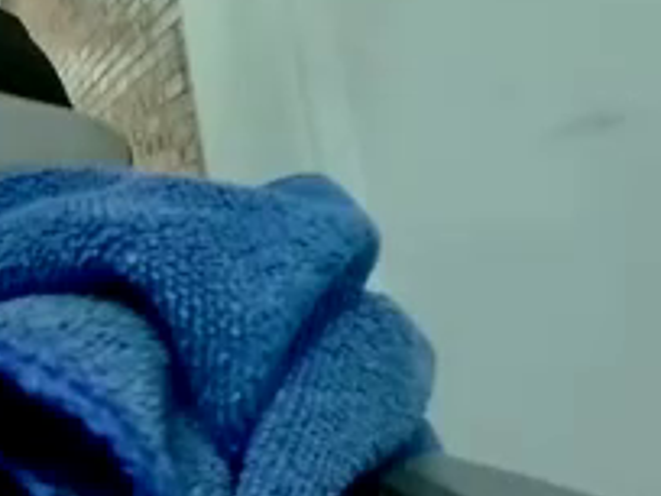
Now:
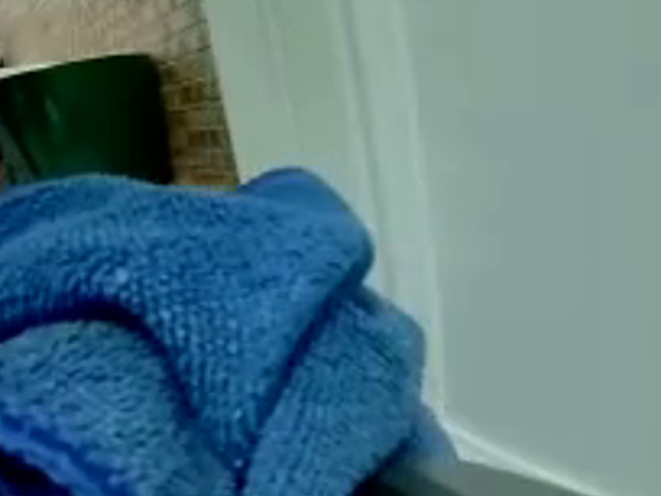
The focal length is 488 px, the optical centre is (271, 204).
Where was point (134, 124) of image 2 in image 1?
hidden
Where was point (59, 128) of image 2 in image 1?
hidden
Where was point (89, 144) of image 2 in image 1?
hidden
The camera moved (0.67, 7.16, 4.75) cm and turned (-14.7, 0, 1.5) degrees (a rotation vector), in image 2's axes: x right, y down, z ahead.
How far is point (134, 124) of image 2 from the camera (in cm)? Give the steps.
Match in image 1: hidden, so can't triangulate
Depth ≈ 134.3 cm
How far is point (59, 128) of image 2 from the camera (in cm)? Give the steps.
Match in image 1: hidden, so can't triangulate
Depth ≈ 124.6 cm
